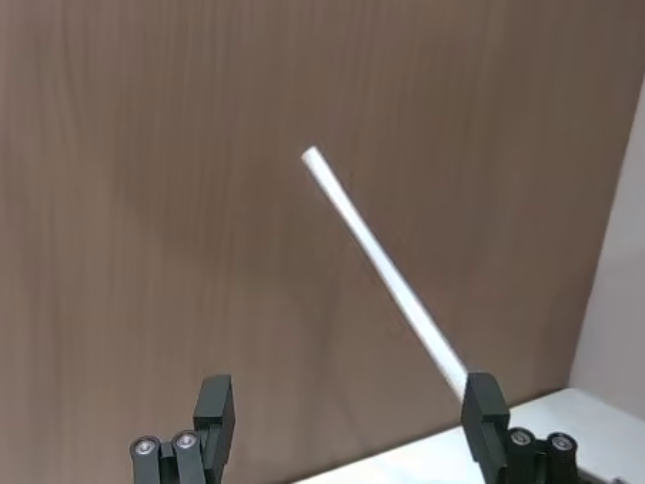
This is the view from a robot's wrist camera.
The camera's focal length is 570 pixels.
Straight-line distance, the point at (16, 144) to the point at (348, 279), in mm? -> 251 mm
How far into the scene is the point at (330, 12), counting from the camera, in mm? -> 375 mm
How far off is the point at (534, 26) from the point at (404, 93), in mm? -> 155 mm
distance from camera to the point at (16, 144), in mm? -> 288 mm
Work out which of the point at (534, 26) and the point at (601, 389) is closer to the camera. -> the point at (534, 26)
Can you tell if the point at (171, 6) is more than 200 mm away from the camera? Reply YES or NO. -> YES
